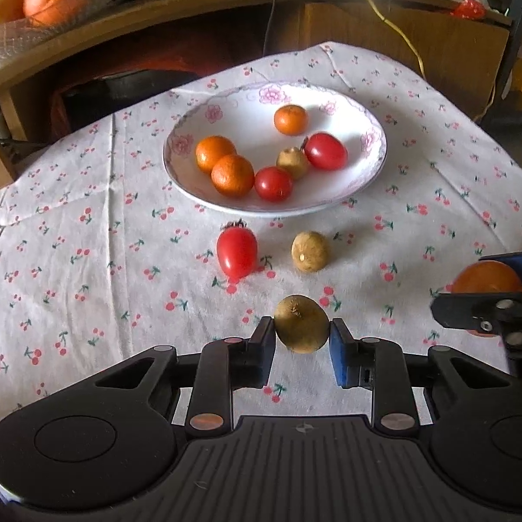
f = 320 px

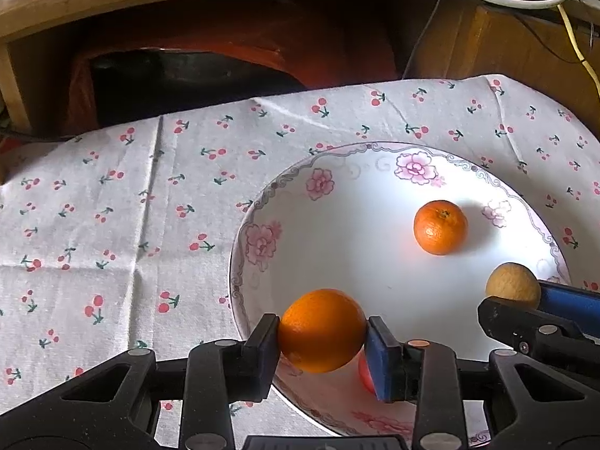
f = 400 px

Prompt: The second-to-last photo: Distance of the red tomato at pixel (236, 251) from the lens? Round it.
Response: 20 cm

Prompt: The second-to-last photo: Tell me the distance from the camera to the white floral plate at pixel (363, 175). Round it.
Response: 24 cm

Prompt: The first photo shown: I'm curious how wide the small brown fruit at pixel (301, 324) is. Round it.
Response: 3 cm

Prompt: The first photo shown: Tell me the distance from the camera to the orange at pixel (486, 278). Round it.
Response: 15 cm

